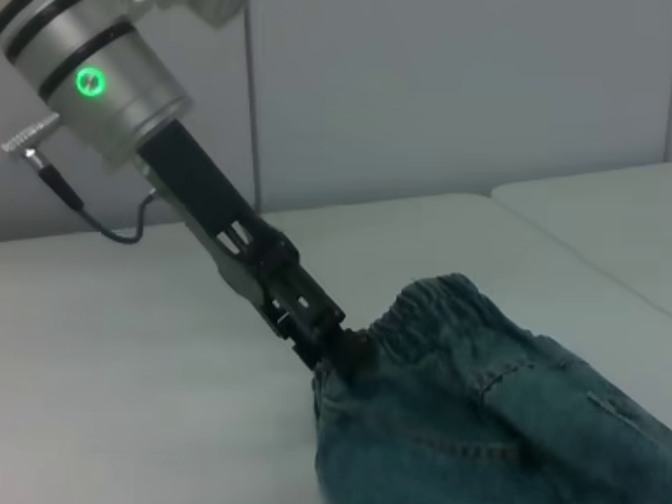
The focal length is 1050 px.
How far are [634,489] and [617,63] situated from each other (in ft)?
1.757

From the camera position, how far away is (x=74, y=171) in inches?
30.84

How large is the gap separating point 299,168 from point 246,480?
0.383 m

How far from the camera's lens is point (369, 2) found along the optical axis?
77.7cm

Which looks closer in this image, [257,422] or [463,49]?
[257,422]

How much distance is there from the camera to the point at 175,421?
52.9 centimetres

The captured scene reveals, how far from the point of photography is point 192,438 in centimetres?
51.4

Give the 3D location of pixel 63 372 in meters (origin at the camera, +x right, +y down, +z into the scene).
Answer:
(-0.148, 0.066, 0.585)

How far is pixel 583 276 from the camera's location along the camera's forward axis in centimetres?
68.6

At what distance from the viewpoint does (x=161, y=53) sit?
756 mm

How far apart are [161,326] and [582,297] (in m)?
0.260

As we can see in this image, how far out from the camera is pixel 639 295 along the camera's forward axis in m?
0.654

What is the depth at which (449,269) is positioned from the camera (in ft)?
2.324

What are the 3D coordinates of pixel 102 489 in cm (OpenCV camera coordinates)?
(-10.4, 10.6, 47.6)

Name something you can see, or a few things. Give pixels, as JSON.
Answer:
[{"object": "waistband", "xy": [425, 314]}]

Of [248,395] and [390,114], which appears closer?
[248,395]

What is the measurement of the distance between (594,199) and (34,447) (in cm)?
48.8
